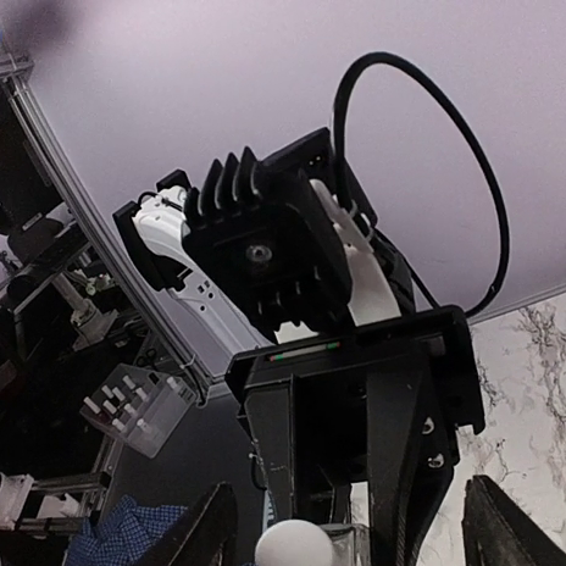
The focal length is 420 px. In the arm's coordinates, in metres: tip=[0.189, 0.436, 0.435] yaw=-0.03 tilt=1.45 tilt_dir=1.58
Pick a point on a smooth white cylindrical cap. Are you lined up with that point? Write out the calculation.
Smooth white cylindrical cap: at (295, 551)
Spot straight below the gripper: (370, 529)
Gap right in the image ≈ -0.006 m
Gap up in the image ≈ -0.018 m
Image right, in the arm's axes = (cos(yaw), sin(yaw)) = (cos(-0.03), sin(-0.03)) = (1.000, -0.030)
Image up, in the arm's axes = (-sin(yaw), cos(yaw)) = (0.030, 1.000)
Move = gap right × image right + gap up × image up = -0.006 × (1.000, -0.030) + (-0.018) × (0.030, 1.000) = (-0.007, -0.018) m
Goal = tip + move = (0.189, 0.436) + (-0.007, -0.018) = (0.182, 0.418) m
Distance to move = √((-0.007)² + (-0.018)²) = 0.019 m
Lined up (within 0.02 m)? 0.019 < 0.02, so yes
